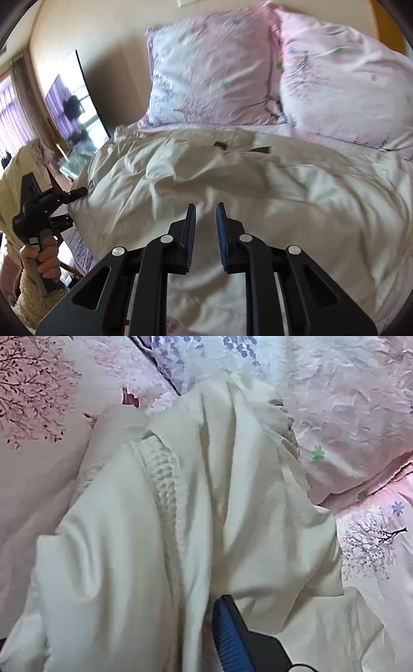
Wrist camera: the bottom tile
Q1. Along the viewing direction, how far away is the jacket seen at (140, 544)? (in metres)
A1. approx. 0.102 meters

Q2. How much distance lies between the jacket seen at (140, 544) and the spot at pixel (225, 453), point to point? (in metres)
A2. approx. 0.057 meters

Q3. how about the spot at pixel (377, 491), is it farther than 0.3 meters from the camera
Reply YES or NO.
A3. YES

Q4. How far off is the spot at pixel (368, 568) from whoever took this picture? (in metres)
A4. approx. 0.599 meters

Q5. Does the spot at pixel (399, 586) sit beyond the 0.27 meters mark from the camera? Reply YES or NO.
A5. YES

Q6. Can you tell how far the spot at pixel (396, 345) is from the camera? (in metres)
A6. approx. 0.463 meters

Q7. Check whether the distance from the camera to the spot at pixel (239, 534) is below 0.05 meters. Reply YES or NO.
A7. NO

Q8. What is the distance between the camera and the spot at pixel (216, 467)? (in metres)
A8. approx. 0.137 meters

